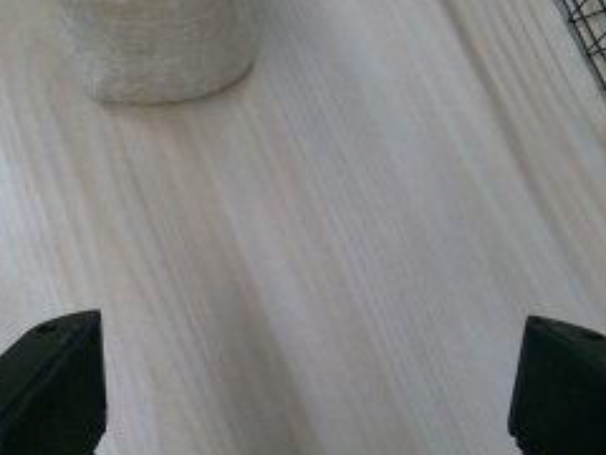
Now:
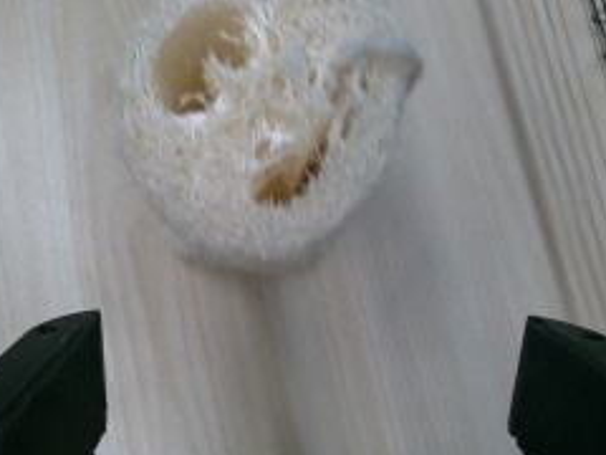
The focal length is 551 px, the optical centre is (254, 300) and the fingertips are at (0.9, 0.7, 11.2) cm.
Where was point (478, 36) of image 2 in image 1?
out of view
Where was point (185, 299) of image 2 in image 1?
[112, 145]
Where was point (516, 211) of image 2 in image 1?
[429, 19]
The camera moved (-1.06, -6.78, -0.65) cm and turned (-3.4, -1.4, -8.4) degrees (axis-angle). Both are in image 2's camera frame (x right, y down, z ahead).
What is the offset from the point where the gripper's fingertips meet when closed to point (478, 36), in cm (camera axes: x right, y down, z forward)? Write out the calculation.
In image 1: out of view, so can't triangulate
Depth: about 19.5 cm
Right of the camera = (x - centre x) * depth / focal length = (478 - 254) * 19.5 / 551 = 7.9 cm
Down from the camera = (y - centre y) * depth / focal length = (36 - 300) * 19.5 / 551 = -9.3 cm
Offset = (right, down, depth) - fingertips = (7.9, -9.3, 19.5) - (0.9, 0.7, 11.2) = (7.0, -10.0, 8.3) cm
Between the fingers? no
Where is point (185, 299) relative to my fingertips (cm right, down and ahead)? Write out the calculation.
In image 1: (112, 145)
Lens distortion: small
With the camera's turn undone = (112, 145) rotated by (3.4, 1.4, 8.4) degrees = (150, 92)
Disparity in y = 92 - 299 = -207 px
Pixels from centre = 92 - 300 = -208 px
Depth = (focal length * move down - pixels from centre * move ahead) / disparity = (551 * (-6.78) - (-208) * (-0.65)) / (-207) = (-3735.78 - 135.2) / (-207) = -3870.98 / (-207) = 18.7 cm
Right of the camera = (x - centre x) * depth / focal length = (185 - 254) * 18.7 / 551 = -2.3 cm
Down from the camera = (y - centre y) * depth / focal length = (299 - 300) * 18.7 / 551 = 0.0 cm
Offset = (right, down, depth) - fingertips = (-2.3, 0.0, 18.7) - (0.9, 0.7, 11.2) = (-3.2, -0.7, 7.5) cm
Between the fingers? no
